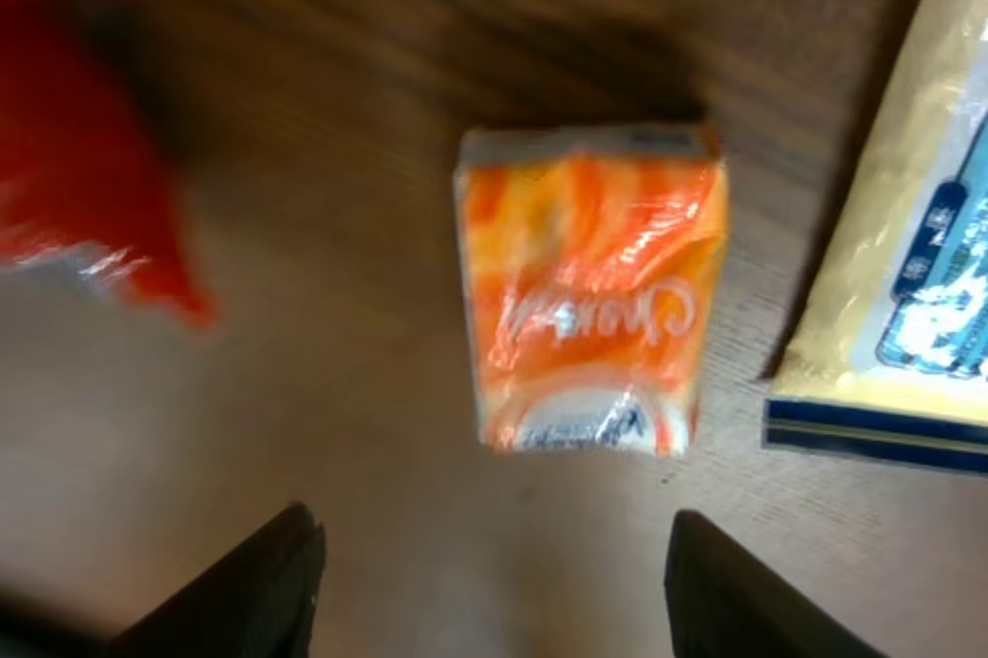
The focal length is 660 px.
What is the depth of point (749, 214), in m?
0.15
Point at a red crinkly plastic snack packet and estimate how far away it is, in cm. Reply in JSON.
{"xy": [5, 161], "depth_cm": 12.0}
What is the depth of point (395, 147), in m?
0.15
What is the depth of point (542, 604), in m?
0.24
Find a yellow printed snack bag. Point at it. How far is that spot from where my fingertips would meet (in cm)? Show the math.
Where the fingertips would meet: at (487, 541), depth ≈ 9.5 cm
Yellow printed snack bag: at (590, 202), depth ≈ 12.2 cm
Ahead = object depth − fingertip depth = 12.2 − 9.5 = 2.7 cm
Right of the fingertips ≈ 1.9 cm
Down from the fingertips ≈ -5.3 cm
Total distance = √(ahead² + right² + down²) = √(2.7² + 1.9² + (-5.3)²) = 6.2 cm
